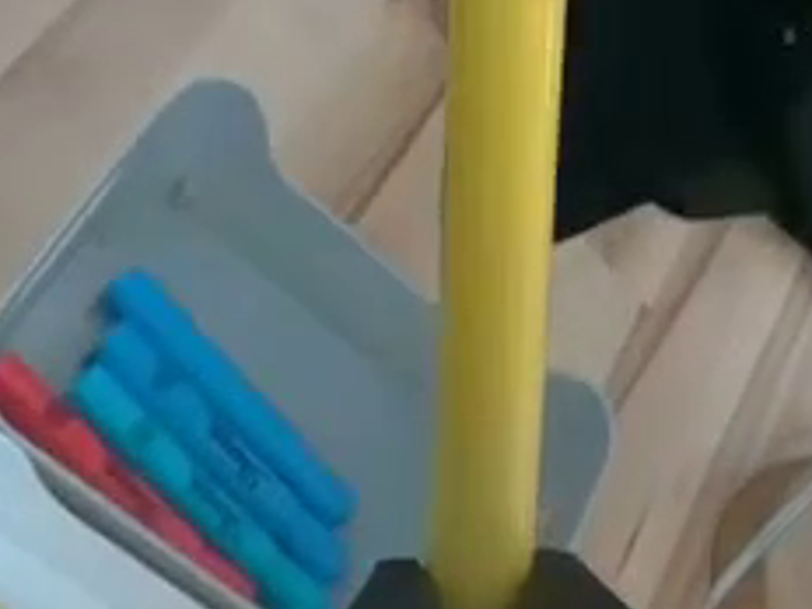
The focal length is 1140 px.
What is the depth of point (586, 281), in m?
0.523
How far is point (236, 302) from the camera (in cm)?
43.0
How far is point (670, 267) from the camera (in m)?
0.552
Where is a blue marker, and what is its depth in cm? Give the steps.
Location: (138, 299)
Opposite edges: (116, 279), (351, 514)
Span in the image = √((351 - 116)² + (514 - 279)²) = 332 px
Actual span ≈ 11.9 cm
Distance from the camera = focal length · actual span / span in the image = 1140 · 11.9 / 332 = 40.9 cm
